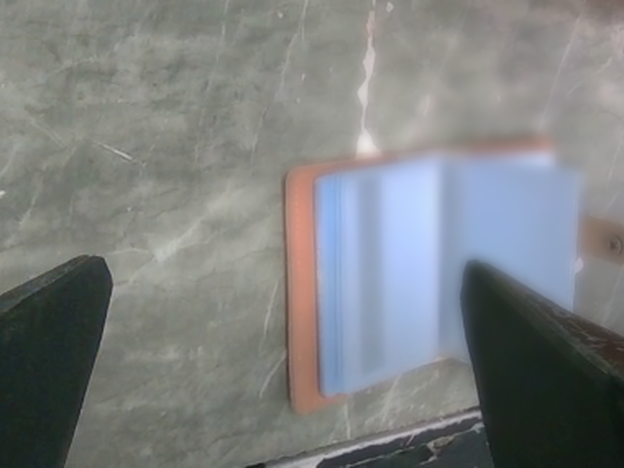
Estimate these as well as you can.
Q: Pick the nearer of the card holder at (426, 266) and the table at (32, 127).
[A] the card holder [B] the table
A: [B] the table
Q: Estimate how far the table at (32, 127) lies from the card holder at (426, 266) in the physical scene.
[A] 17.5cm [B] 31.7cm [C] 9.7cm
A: [A] 17.5cm
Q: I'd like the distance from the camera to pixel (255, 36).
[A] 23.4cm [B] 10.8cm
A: [A] 23.4cm
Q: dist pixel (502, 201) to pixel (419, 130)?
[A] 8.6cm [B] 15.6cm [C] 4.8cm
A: [C] 4.8cm
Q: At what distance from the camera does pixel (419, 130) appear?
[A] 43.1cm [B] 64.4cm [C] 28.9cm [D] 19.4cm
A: [C] 28.9cm
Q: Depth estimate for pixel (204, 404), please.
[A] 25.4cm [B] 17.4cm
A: [A] 25.4cm
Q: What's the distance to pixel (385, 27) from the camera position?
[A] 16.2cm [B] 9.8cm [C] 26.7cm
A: [C] 26.7cm
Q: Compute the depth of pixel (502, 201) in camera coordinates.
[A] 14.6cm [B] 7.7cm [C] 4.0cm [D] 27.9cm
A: [D] 27.9cm
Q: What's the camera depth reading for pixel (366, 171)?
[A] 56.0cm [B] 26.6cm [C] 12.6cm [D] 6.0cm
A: [B] 26.6cm
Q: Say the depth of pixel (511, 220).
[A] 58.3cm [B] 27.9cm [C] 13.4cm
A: [B] 27.9cm
